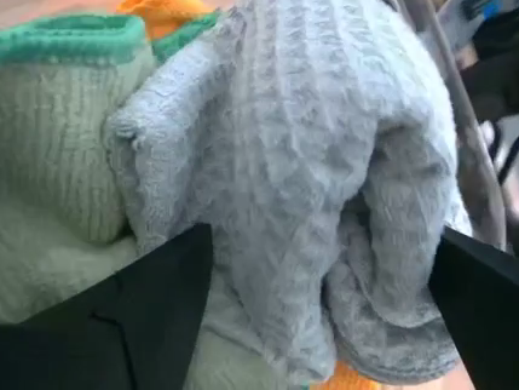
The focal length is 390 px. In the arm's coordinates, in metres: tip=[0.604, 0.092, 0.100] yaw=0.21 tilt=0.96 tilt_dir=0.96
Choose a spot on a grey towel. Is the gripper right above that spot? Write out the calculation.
Grey towel: at (305, 136)
Where the gripper would land: (320, 243)
Offset right in the image ≈ -0.030 m
Offset up in the image ≈ 0.020 m
Image right, in the arm's axes = (cos(yaw), sin(yaw)) = (cos(0.21), sin(0.21)) = (0.978, 0.208)
Image up, in the arm's axes = (-sin(yaw), cos(yaw)) = (-0.208, 0.978)
Move = offset right × image right + offset up × image up = -0.030 × (0.978, 0.208) + 0.020 × (-0.208, 0.978) = (-0.033, 0.013) m
Target = tip + move = (0.604, 0.092) + (-0.033, 0.013) = (0.571, 0.105) m
Distance to move = √((-0.033)² + 0.013²) = 0.035 m
Lined up (within 0.02 m)? 0.035 ≥ 0.02, so no
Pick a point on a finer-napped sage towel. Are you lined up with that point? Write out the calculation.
Finer-napped sage towel: at (3, 184)
Where the gripper would land: (320, 243)
Offset right in the image ≈ -0.070 m
Offset up in the image ≈ 0.011 m
Image right, in the arm's axes = (cos(yaw), sin(yaw)) = (cos(0.21), sin(0.21)) = (0.978, 0.208)
Image up, in the arm's axes = (-sin(yaw), cos(yaw)) = (-0.208, 0.978)
Move = offset right × image right + offset up × image up = -0.070 × (0.978, 0.208) + 0.011 × (-0.208, 0.978) = (-0.071, -0.004) m
Target = tip + move = (0.604, 0.092) + (-0.071, -0.004) = (0.533, 0.088) m
Distance to move = √((-0.071)² + (-0.004)²) = 0.071 m
Lined up (within 0.02 m)? 0.071 ≥ 0.02, so no
